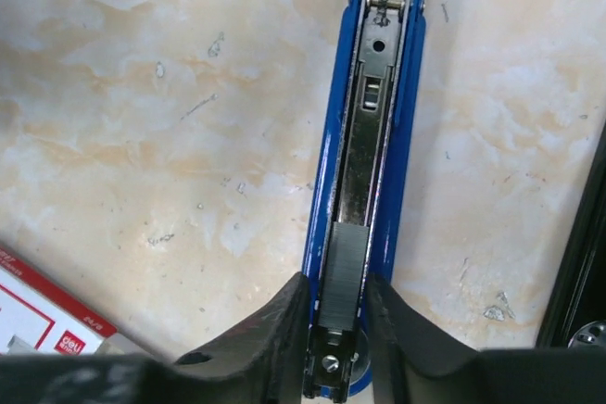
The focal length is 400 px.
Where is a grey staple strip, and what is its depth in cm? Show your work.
Location: (343, 273)
Edges: (334, 328), (351, 225)
Size in the image = √((351 − 334)² + (328 − 225)²) = 104 px
Actual size ≈ 3.6 cm
Distance = focal length × actual size ÷ size in the image = 400 × 3.6 ÷ 104 = 13.8 cm
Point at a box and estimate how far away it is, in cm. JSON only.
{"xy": [21, 317], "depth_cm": 15.9}
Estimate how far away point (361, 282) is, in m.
0.14
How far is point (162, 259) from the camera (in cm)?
16.7
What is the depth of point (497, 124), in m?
0.15
